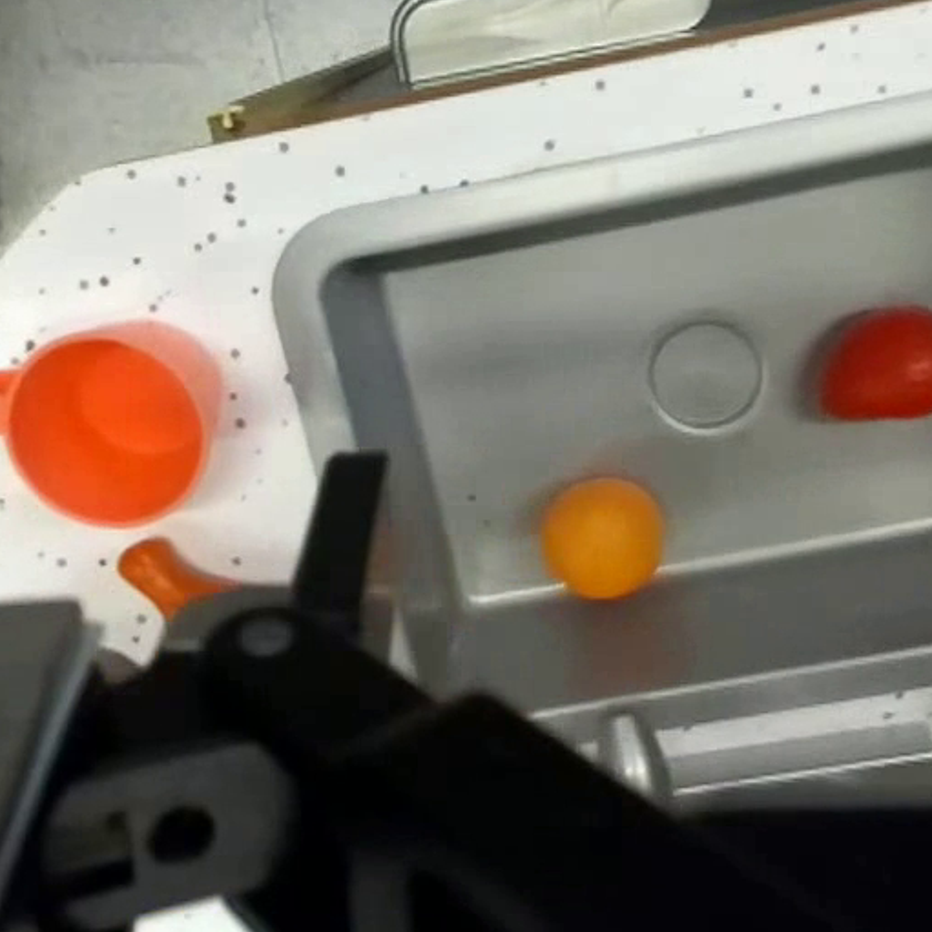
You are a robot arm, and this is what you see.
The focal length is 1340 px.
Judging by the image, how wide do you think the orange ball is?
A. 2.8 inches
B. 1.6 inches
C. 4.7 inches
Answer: B. 1.6 inches
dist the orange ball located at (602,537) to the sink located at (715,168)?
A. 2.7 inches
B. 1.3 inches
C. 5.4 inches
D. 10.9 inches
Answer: C. 5.4 inches
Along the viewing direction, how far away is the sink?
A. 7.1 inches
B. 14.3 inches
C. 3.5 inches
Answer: B. 14.3 inches
